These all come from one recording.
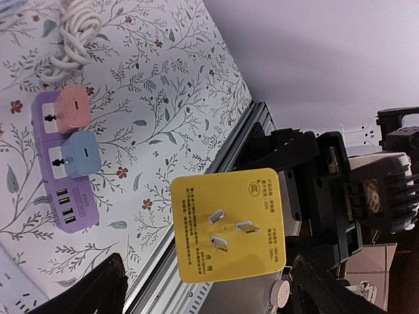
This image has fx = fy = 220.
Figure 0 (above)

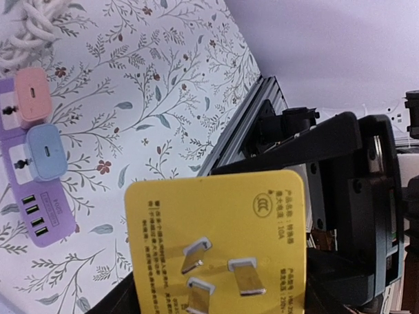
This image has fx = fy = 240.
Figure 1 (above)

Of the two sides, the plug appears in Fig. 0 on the left.
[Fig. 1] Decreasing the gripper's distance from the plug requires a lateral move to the left.
